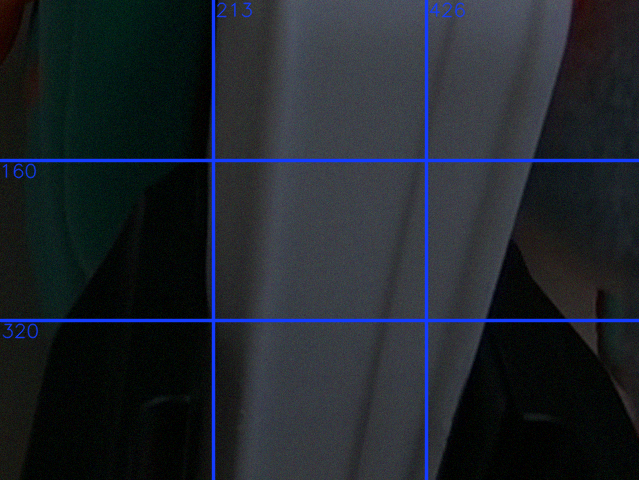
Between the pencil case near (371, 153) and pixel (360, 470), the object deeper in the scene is pixel (360, 470).
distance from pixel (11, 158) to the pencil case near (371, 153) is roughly 23.5 cm
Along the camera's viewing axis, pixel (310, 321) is 8.8 cm out.
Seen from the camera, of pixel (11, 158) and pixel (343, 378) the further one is pixel (11, 158).
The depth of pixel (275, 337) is 8.8 cm.
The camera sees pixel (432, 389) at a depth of 9.5 cm.
